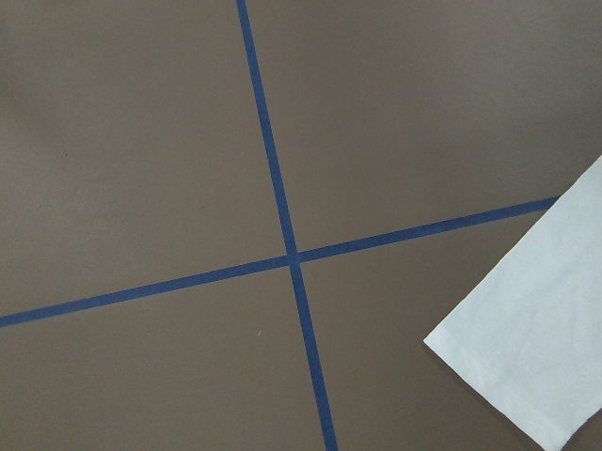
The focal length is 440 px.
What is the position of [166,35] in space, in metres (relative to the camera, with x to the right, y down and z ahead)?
(-0.151, -0.215, 0.487)

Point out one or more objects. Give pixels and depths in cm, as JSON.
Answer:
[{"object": "cuff", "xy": [537, 356], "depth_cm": 36.5}]

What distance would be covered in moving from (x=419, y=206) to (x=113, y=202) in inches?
11.77

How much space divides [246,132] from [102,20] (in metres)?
0.228

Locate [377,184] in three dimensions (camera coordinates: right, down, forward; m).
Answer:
(0.073, -0.042, 0.419)

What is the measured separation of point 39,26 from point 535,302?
602 millimetres

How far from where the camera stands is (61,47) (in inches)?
19.45

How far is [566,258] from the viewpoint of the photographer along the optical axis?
38.4cm

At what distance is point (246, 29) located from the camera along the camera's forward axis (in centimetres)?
48.0

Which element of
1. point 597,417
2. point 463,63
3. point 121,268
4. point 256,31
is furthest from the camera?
point 256,31

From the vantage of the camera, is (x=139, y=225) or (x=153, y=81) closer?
(x=139, y=225)

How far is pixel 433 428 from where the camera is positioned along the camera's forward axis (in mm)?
357

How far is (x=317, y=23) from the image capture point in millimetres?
474

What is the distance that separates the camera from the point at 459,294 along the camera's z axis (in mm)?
385

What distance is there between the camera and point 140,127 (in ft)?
1.500

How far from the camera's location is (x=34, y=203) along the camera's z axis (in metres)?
0.444

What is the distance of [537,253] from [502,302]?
0.181 feet

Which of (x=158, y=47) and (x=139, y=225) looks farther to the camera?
(x=158, y=47)
